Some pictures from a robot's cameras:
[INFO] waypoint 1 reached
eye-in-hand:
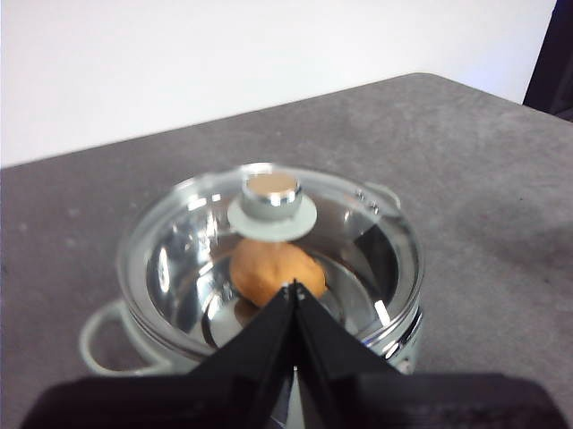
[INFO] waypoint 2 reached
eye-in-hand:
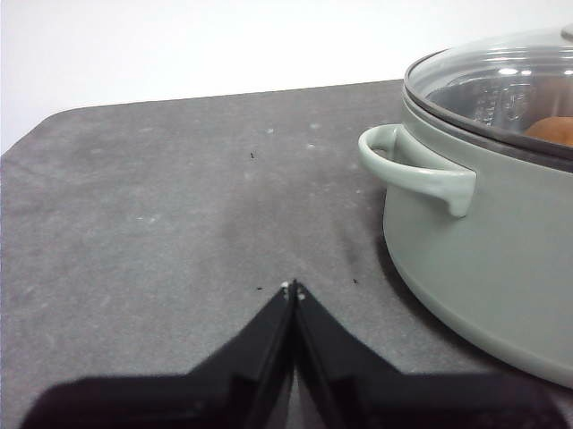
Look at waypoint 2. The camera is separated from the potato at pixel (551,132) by 0.28m.
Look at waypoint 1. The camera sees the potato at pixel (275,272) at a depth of 0.36m.
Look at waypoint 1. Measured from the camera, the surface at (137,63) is 0.70m away.
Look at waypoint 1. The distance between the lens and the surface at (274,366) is 0.09m.
